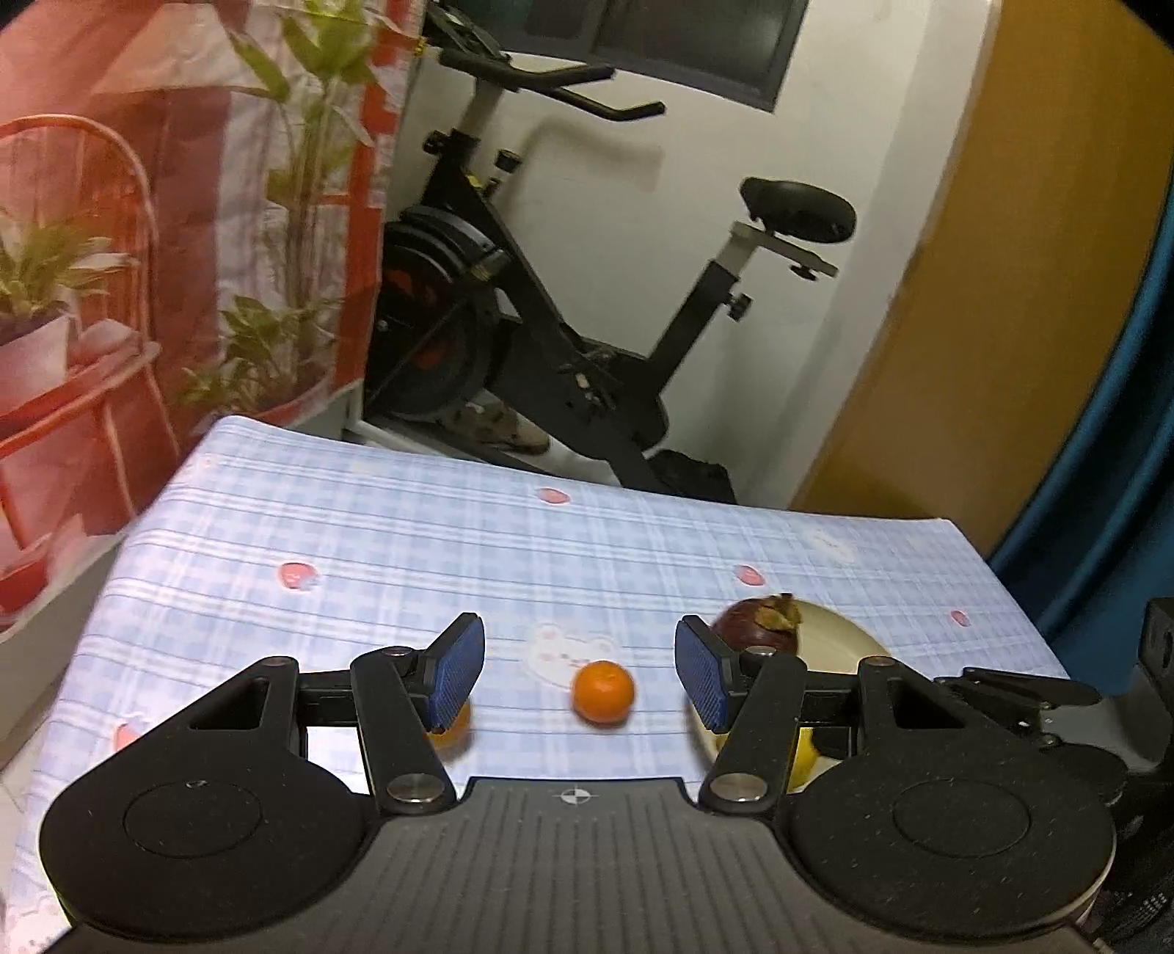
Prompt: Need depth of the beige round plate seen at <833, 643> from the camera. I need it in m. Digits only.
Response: 0.372

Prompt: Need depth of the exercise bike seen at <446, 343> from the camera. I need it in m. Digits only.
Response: 1.113

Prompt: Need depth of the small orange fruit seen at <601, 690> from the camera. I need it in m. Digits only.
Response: 0.282

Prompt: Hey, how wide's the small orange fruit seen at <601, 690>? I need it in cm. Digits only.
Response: 3.5

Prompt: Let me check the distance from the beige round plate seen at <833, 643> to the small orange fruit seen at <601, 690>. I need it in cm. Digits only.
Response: 20.5

